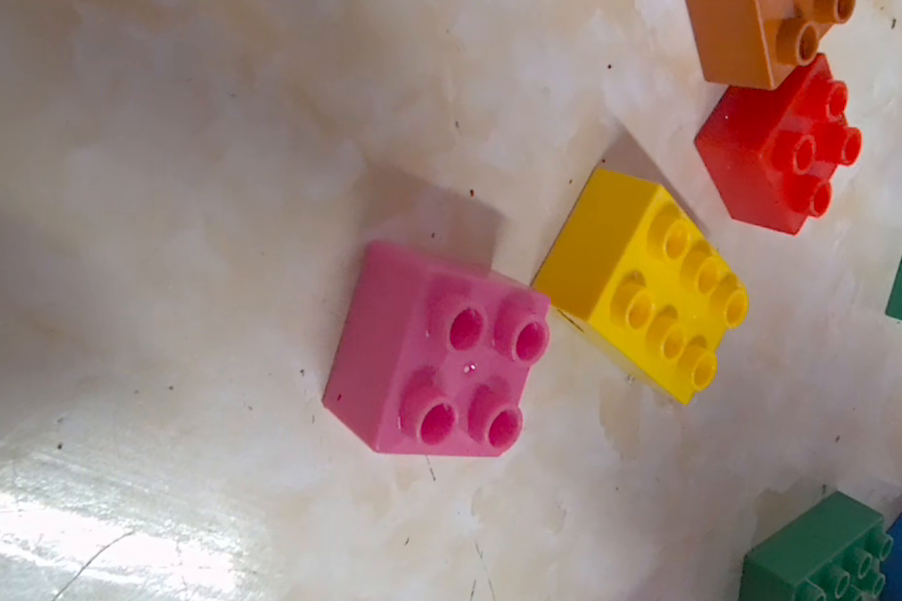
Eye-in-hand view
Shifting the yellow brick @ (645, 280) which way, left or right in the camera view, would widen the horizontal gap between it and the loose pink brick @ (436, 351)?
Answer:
right
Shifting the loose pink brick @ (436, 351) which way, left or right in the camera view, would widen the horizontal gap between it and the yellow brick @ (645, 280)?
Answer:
left
